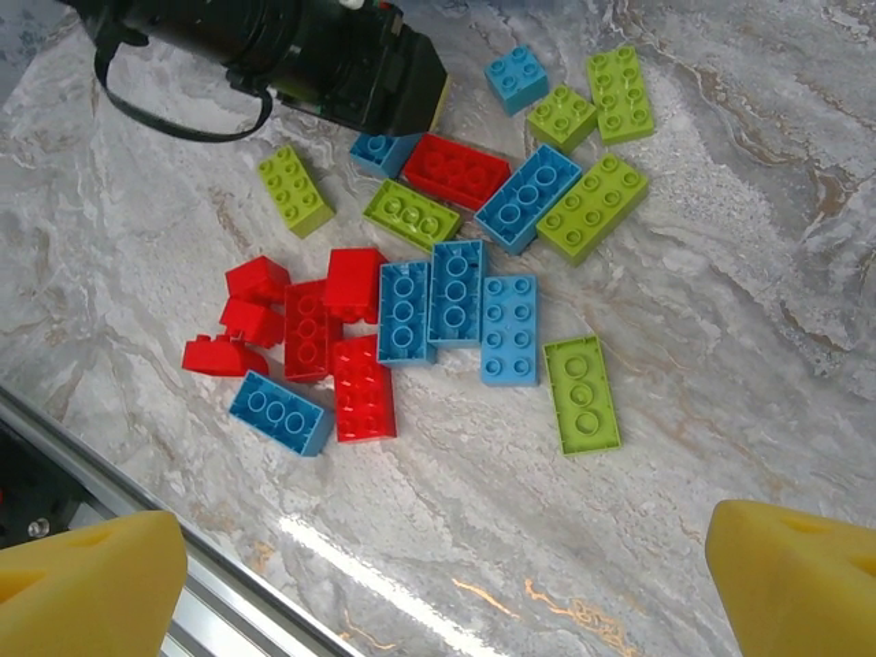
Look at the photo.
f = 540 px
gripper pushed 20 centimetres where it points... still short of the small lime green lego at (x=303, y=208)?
yes
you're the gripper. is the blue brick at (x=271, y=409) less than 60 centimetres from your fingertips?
yes
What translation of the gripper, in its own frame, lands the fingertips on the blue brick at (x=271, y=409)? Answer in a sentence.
Go 10.7 centimetres to the left, 11.9 centimetres down and 21.6 centimetres forward.
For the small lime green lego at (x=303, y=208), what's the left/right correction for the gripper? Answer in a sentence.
It's 9.6 centimetres to the left.
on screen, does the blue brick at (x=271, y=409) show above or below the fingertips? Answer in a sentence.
The blue brick at (x=271, y=409) appears above the fingertips in the picture.
